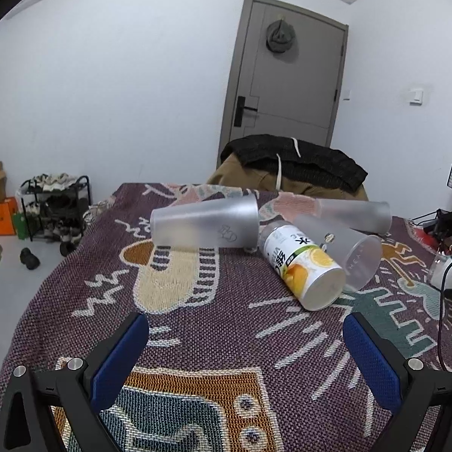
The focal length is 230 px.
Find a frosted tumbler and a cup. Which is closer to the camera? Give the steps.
Frosted tumbler: pixel (228, 222), depth ≈ 31.8 cm
Cup: pixel (371, 217), depth ≈ 48.7 cm
Depths: 31.8 < 48.7
Answer: frosted tumbler
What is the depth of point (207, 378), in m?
0.170
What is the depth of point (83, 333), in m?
0.174
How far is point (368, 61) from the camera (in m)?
1.087
